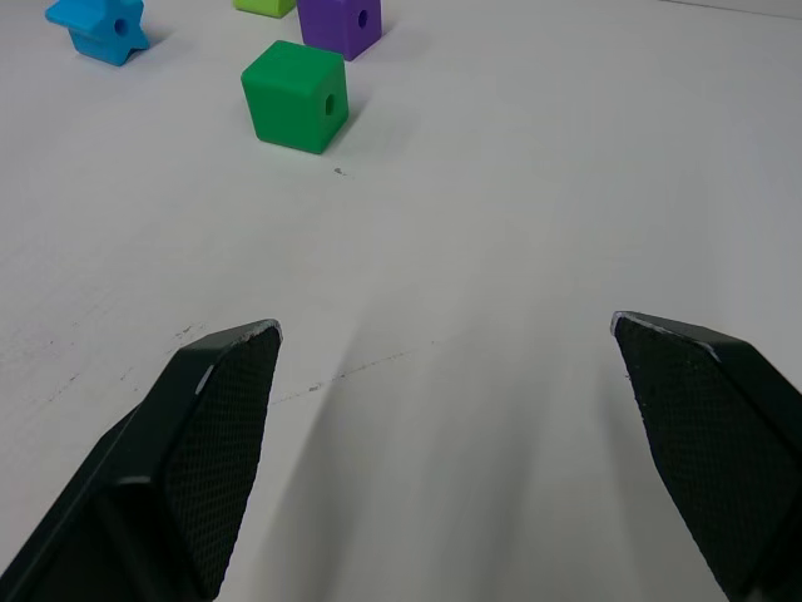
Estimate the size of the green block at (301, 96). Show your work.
Physical span: about 4.2 cm
Endpoints: (243, 84), (347, 107)
Span in pixels = sqrt((347 - 243)^2 + (107 - 84)^2) = 107 px
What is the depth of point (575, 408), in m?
0.130
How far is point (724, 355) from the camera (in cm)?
7.1
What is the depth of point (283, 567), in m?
0.108
